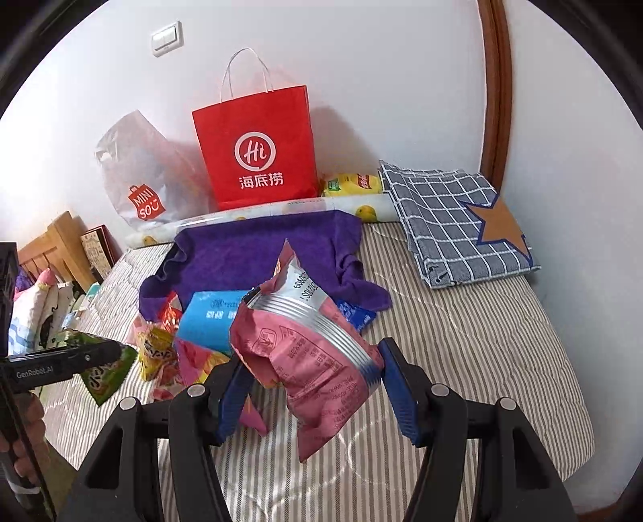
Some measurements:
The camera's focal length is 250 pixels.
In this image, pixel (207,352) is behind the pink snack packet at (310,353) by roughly 0.115 m.
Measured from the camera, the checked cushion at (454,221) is 0.401 m away.
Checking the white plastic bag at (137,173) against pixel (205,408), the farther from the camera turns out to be the white plastic bag at (137,173).
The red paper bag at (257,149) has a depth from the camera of 0.425 m.
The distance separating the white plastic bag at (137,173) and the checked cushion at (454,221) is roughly 0.652 m.
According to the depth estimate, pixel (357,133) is 0.511 m from the camera.
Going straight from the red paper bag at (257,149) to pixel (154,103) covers 0.372 m.
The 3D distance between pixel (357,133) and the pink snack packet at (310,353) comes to 0.570 m.
